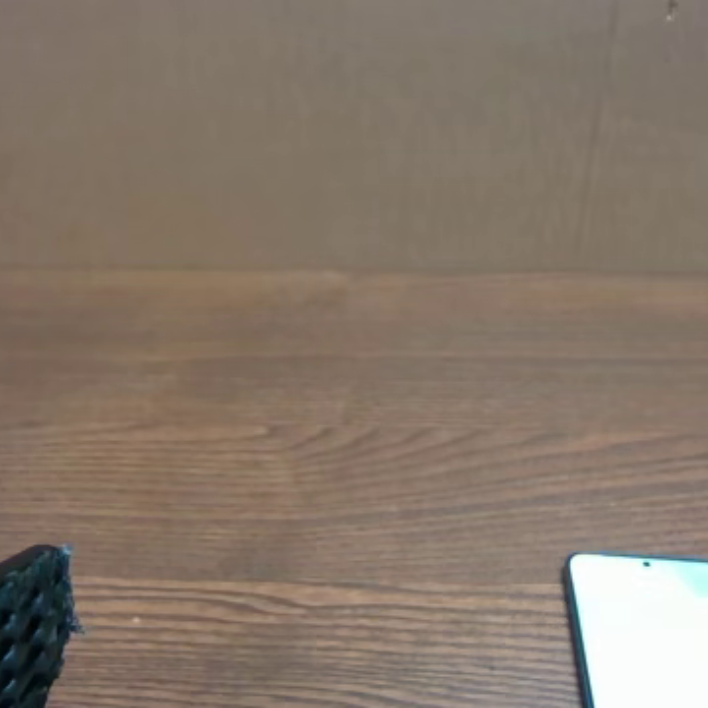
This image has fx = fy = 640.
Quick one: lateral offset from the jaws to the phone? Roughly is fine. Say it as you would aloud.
One hundred fourteen millimetres right.
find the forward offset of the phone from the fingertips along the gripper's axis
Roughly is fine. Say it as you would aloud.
One hundred nine millimetres.
